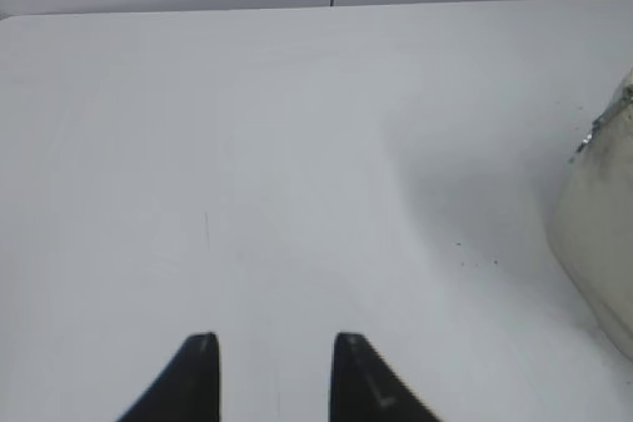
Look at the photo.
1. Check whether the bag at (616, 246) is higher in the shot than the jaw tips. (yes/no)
Yes.
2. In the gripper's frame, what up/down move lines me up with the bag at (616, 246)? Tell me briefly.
It's 8 cm down in the gripper's frame.
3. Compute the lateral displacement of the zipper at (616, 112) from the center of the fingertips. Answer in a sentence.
For the fingers to line up with the zipper at (616, 112), the hand should shift 20 cm right.
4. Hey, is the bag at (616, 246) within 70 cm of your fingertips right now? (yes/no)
yes
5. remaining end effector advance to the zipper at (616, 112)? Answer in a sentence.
The approach-axis offset between the TCP and the zipper at (616, 112) is 26 cm.
